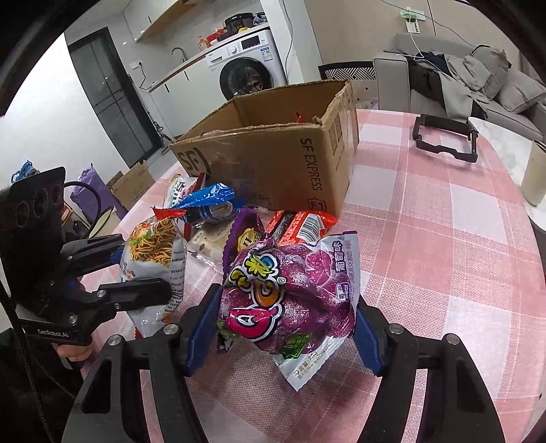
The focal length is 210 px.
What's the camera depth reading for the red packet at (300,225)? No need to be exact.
Roughly 7 in from the viewpoint.

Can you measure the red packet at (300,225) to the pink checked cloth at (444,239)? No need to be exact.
6 in

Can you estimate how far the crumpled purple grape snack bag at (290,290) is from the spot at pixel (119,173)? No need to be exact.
Around 79 in, point to point.

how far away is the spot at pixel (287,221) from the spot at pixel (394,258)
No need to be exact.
Approximately 4 in.

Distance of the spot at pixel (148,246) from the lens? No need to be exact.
4 in, roughly.

